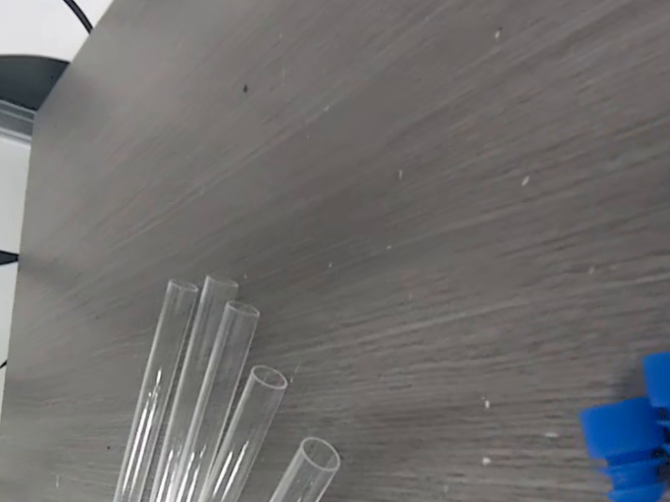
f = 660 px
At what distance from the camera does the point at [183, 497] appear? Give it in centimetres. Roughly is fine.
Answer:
About 31 centimetres from the camera.
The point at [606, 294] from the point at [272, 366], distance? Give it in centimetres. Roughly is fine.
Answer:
The distance is about 16 centimetres.
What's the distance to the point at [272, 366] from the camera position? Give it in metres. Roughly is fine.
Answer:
It's about 0.28 metres away.
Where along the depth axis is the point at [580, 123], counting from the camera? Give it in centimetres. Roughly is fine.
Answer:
Approximately 18 centimetres.
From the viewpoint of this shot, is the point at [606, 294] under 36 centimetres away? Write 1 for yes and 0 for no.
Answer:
1
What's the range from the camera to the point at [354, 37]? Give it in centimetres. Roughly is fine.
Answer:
Roughly 28 centimetres.
